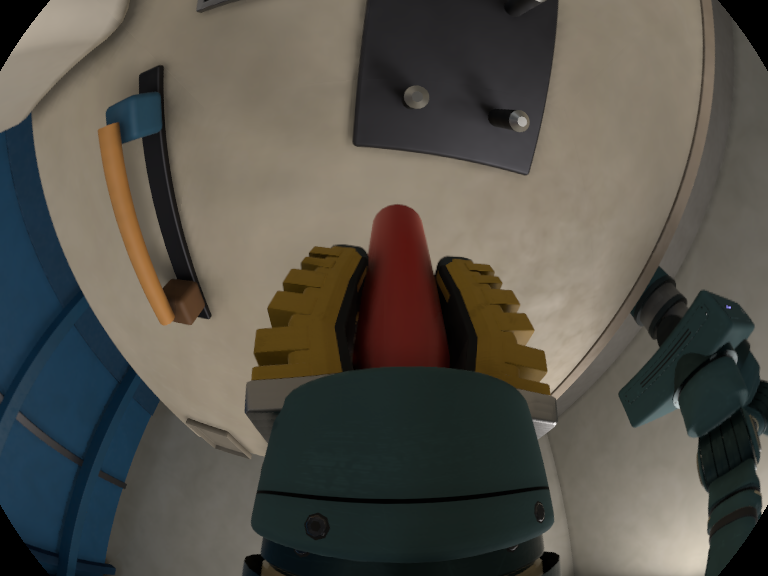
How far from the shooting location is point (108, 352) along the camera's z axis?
4.646 feet

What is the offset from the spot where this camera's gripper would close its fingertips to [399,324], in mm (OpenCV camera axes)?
(-2, 9, -37)

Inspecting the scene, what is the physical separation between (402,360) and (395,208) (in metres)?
0.111

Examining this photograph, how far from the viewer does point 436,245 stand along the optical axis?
29.3 cm

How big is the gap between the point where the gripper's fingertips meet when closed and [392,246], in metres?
0.022

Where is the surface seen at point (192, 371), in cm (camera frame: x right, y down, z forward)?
(-46.3, 20.2, 50.5)

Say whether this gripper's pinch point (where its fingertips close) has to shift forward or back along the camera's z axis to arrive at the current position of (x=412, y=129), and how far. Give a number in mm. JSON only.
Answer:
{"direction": "forward", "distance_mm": 91}

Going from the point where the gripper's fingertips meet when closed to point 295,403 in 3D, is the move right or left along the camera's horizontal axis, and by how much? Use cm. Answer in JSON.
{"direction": "left", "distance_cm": 2.5}

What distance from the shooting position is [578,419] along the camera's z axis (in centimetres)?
202.1

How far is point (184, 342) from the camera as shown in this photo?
43.4 cm

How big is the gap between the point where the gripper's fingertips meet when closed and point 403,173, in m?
0.171

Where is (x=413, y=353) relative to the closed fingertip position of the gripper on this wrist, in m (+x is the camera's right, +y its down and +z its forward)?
(0.001, 0.016, -0.044)

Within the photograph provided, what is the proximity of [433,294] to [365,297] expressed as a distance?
2.6 centimetres

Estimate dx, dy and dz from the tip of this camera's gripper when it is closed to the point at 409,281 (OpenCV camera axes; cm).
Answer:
(0.2, -0.5, -1.9)

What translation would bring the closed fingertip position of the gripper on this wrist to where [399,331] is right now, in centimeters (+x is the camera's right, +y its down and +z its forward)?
(-0.2, 1.1, -3.9)

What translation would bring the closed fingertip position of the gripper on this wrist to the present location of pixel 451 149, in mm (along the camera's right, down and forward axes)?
(55, -131, 100)

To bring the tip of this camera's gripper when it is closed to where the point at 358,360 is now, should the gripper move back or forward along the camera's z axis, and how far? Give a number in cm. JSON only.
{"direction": "back", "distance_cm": 3.7}

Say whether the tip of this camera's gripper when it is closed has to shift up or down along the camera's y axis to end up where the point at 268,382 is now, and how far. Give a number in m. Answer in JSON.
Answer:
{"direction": "down", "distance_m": 0.020}

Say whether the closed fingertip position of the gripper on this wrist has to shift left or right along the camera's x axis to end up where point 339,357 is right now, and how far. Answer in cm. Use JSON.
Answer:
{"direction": "left", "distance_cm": 1.9}
